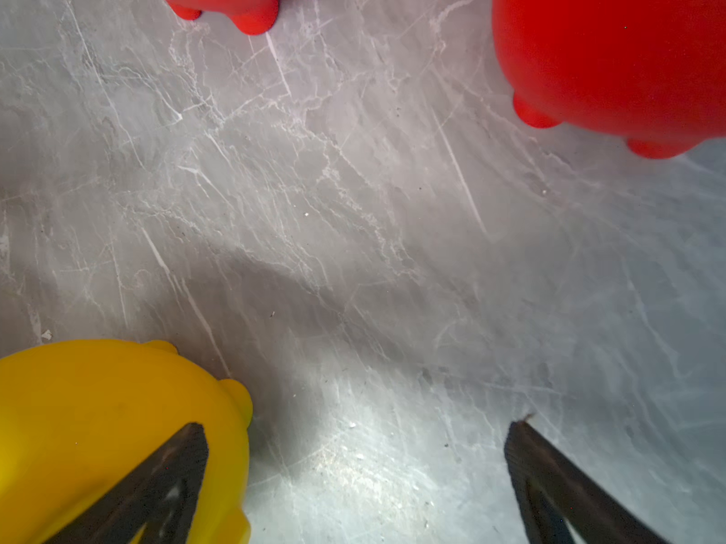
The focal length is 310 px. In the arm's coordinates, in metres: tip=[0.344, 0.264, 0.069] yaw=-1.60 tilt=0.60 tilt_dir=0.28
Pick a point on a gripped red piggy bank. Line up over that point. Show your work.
Gripped red piggy bank: at (669, 74)
Where the gripper would land: (380, 389)
Offset right in the picture ≈ 0.084 m
Offset up in the picture ≈ 0.096 m
Picture right, in the arm's axes = (cos(yaw), sin(yaw)) = (cos(-1.60), sin(-1.60)) = (-0.029, -1.000)
Picture up, in the arm's axes = (-sin(yaw), cos(yaw)) = (1.000, -0.029)
Move = offset right * picture right + offset up * picture up = 0.084 * (-0.029, -1.000) + 0.096 * (1.000, -0.029) = (0.094, -0.087) m
Goal = tip + move = (0.344, 0.264) + (0.094, -0.087) = (0.438, 0.177) m
Distance to move = sqrt(0.094^2 + (-0.087)^2) = 0.128 m
Lined up before the move (within 0.02 m)? 0.128 >= 0.02, so no
